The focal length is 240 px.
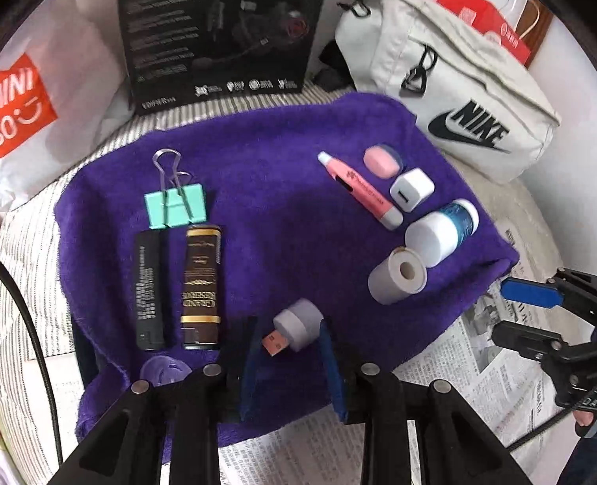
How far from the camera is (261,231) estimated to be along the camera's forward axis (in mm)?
165

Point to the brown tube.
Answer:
(201, 287)

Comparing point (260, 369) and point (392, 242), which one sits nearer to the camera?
point (260, 369)

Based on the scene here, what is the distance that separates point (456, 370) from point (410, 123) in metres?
0.25

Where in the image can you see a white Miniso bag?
(37,106)

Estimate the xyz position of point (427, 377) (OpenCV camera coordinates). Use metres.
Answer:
(0.097, 0.096, 0.139)

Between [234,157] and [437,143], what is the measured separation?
25.8 centimetres

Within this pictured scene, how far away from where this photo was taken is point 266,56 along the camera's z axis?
0.705 ft

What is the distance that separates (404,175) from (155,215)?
197 millimetres

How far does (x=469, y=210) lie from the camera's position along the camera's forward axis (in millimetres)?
171

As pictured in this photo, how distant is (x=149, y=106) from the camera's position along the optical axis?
21.1 centimetres

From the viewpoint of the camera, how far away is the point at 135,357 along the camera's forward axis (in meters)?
0.11

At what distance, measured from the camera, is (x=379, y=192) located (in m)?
0.20

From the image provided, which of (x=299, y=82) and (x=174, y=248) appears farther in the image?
(x=299, y=82)

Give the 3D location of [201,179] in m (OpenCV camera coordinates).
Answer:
(-0.076, -0.052, 0.177)

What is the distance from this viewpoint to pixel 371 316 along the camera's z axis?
0.492ft

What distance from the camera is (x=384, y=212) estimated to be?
0.18m

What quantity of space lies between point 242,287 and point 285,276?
0.03 m

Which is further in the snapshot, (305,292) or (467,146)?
(467,146)
